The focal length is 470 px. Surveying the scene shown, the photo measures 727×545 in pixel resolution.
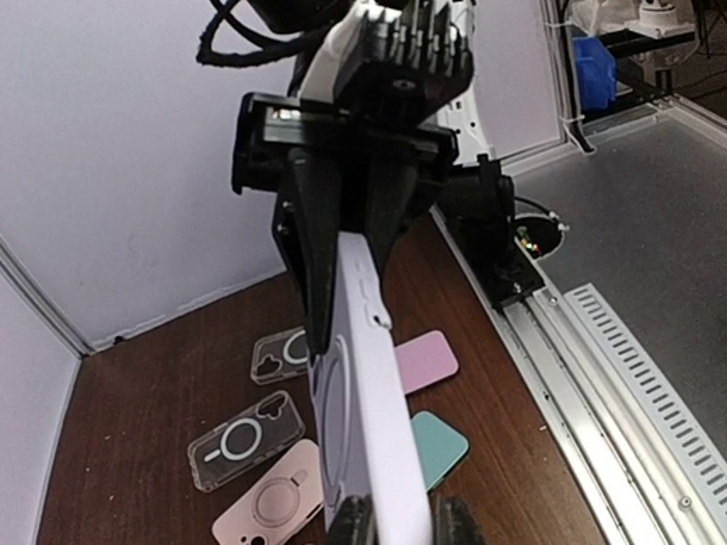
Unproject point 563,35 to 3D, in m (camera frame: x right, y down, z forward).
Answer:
(0.307, -0.373, 0.629)

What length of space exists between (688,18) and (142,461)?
62.65 inches

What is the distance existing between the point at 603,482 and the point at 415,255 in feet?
1.34

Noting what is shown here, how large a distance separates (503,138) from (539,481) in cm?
56.2

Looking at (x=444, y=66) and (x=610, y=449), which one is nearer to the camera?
(x=444, y=66)

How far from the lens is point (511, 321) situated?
0.52 metres

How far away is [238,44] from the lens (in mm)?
591

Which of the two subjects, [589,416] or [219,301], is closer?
[589,416]

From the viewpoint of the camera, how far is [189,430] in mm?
567

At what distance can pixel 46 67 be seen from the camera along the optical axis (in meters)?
0.55

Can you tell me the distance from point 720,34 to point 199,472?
4.20m

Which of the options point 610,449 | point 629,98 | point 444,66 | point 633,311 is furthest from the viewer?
point 629,98

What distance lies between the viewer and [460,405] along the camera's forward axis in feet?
1.52

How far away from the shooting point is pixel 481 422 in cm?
44.0

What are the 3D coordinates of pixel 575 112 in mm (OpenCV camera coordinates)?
(354, -273, 712)

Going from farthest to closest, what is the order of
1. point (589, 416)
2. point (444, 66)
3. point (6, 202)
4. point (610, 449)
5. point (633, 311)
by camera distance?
1. point (6, 202)
2. point (633, 311)
3. point (589, 416)
4. point (610, 449)
5. point (444, 66)

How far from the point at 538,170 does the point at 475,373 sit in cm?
39.6

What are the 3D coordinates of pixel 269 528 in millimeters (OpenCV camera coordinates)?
(-97, 253, 417)

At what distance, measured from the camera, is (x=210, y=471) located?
1.650ft

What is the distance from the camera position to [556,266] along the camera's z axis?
0.55 metres

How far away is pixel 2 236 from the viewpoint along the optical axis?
68.8 centimetres

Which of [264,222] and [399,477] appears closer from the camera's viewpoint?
[399,477]

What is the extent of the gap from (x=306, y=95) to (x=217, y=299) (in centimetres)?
63.0
